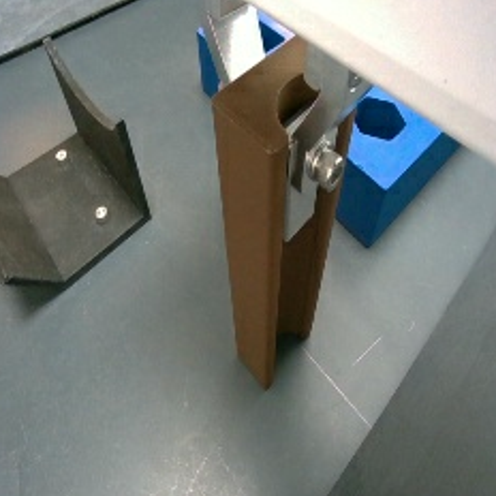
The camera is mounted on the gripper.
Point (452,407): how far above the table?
1.4 inches
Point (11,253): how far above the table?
1.1 inches
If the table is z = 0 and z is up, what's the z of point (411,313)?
0.0 inches
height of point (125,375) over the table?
0.0 inches
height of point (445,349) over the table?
0.8 inches
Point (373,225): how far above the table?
0.8 inches
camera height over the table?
8.4 inches
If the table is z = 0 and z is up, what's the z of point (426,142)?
2.0 inches
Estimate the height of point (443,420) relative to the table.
1.4 inches
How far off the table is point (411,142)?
2.0 inches
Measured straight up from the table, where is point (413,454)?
1.3 inches
